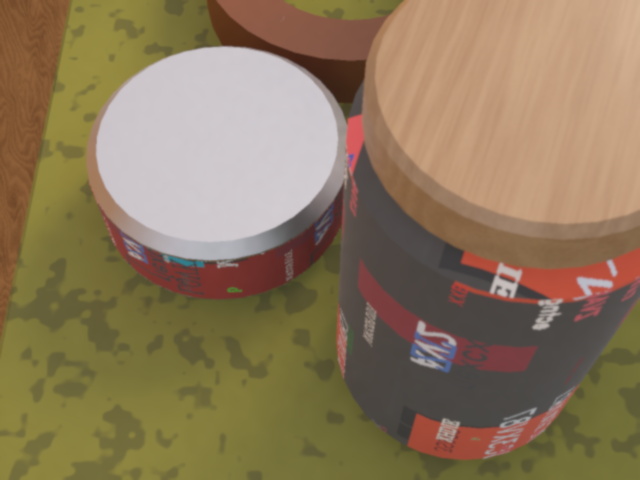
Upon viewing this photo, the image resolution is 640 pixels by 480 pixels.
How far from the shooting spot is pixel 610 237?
0.159 m

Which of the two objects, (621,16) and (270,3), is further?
(270,3)

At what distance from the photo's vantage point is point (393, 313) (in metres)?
0.201

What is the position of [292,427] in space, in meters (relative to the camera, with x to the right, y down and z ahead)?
(-0.008, 0.057, 0.272)

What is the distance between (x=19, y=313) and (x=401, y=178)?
0.568 feet

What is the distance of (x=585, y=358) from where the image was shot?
21.0 cm

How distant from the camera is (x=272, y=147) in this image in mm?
282

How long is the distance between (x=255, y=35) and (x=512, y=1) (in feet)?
0.505

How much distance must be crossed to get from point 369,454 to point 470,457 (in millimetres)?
30

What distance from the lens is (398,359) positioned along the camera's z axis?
0.715 feet

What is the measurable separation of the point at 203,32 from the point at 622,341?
0.644 ft

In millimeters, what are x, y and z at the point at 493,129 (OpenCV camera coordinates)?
(32, -21, 166)

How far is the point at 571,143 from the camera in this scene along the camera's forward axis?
0.165 m

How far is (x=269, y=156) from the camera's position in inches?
11.05

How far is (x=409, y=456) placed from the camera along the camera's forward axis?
268 mm

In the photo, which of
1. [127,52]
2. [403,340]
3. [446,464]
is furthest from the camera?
[127,52]

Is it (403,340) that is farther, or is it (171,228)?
(171,228)

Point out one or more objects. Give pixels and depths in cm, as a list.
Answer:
- jar (488, 216): 15.8 cm
